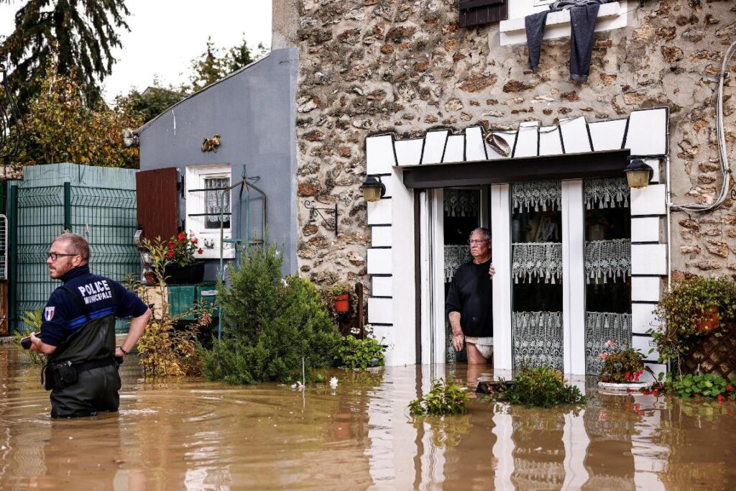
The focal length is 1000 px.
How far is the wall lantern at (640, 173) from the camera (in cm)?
914.1
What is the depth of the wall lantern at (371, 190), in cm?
1108.6
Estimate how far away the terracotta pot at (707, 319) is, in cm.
846.9
